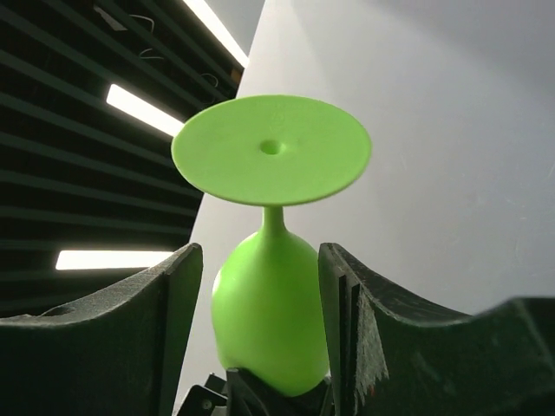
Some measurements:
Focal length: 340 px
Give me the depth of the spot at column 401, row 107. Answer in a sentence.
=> From the lens, the spot at column 401, row 107 is about 622 millimetres away.
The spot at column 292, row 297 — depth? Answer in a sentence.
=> The spot at column 292, row 297 is at a depth of 170 millimetres.
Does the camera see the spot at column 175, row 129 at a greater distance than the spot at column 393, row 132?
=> yes
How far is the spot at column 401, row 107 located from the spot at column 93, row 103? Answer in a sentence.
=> A straight line from the spot at column 401, row 107 to the spot at column 93, row 103 would be 1596 millimetres long.
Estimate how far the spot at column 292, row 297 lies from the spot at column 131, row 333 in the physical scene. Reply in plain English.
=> Straight-line distance, the spot at column 131, row 333 to the spot at column 292, row 297: 106 millimetres.
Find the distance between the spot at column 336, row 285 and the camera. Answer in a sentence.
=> The photo places the spot at column 336, row 285 at a depth of 111 millimetres.
